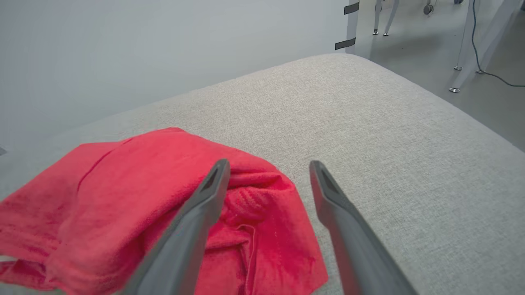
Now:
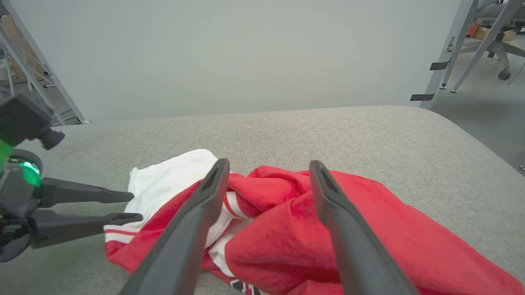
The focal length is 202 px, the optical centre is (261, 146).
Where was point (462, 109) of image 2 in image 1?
[394, 50]
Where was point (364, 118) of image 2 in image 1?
[280, 74]
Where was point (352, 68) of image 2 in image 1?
[270, 29]
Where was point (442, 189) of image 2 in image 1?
[345, 120]
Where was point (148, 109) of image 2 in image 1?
[72, 122]
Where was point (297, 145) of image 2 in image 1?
[210, 115]
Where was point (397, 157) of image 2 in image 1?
[306, 102]
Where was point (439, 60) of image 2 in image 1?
[350, 3]
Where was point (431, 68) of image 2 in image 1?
[345, 12]
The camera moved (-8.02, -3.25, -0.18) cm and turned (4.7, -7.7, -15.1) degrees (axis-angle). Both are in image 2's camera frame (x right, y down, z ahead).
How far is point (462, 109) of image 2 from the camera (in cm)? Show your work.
Same point in image 1: (394, 50)
Lens distortion: too large to triangulate
Estimated depth ≈ 120.8 cm
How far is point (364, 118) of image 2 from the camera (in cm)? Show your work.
Same point in image 1: (280, 74)
Lens distortion: small
Without the rotation = (280, 74) rotated by (-4.7, 7.7, 15.1) degrees = (323, 101)
Shift in x = 323 - 364 = -41 px
Pixels from centre = 323 - 261 = 62 px
Depth = (focal length * move right - pixels from centre * move ahead) / shift = (202 * (-8.02) - 62 * (-0.18)) / (-41) = (-1620.04 - (-11.16)) / (-41) = -1608.88 / (-41) = 39.2 cm
